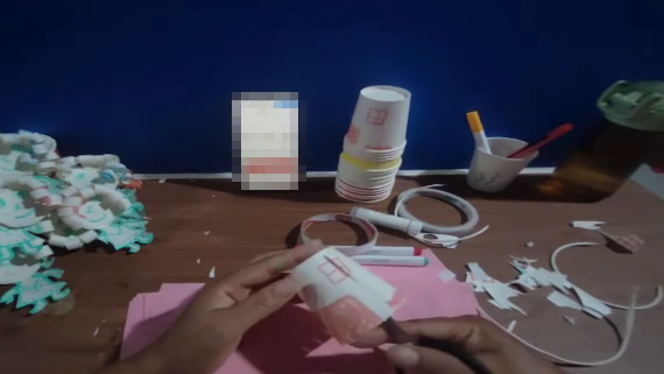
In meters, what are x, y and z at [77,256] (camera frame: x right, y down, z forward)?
(-0.274, 0.100, 0.366)

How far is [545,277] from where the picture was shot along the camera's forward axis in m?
0.398

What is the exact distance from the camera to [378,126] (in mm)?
396

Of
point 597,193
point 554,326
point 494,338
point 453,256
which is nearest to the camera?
point 494,338

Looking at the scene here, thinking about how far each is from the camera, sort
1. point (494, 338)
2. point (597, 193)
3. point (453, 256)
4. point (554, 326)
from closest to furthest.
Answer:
point (494, 338), point (554, 326), point (453, 256), point (597, 193)

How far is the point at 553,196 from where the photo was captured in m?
0.519

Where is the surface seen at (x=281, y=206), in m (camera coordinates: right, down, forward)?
(-0.065, 0.033, 0.461)

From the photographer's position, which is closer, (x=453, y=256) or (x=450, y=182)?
(x=453, y=256)

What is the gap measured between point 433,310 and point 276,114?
1.039ft

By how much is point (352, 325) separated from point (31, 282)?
312mm

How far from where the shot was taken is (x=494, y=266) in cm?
40.4

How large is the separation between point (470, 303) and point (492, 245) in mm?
104

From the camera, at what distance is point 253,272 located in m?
0.265

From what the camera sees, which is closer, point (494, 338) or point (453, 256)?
point (494, 338)

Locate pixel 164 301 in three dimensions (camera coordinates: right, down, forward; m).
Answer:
(-0.155, 0.141, 0.324)

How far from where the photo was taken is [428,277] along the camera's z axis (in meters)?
0.382

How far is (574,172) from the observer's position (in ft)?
1.712

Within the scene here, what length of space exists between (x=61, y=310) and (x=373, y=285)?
0.284 meters

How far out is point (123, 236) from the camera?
38.3 cm

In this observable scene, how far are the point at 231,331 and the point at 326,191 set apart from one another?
11.57 inches

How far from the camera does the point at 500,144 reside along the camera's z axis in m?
0.531

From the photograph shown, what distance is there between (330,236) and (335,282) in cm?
15.7
